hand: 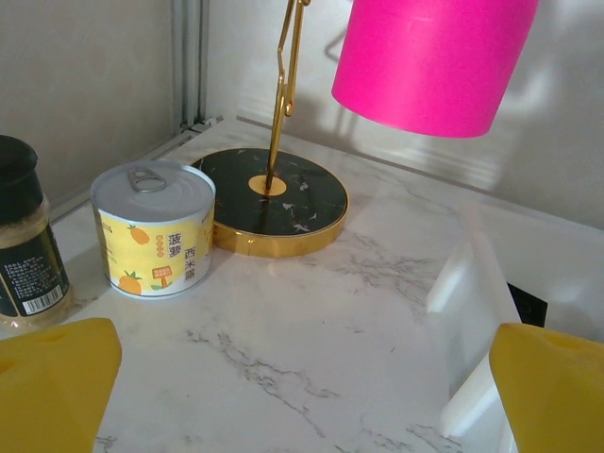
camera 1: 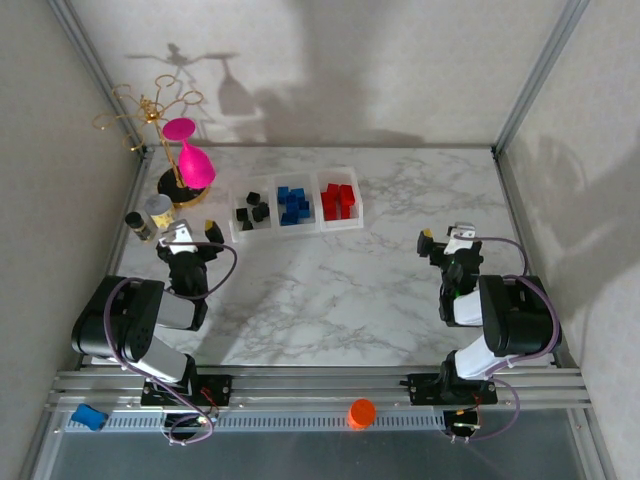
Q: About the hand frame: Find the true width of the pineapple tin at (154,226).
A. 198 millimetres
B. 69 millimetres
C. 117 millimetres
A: B
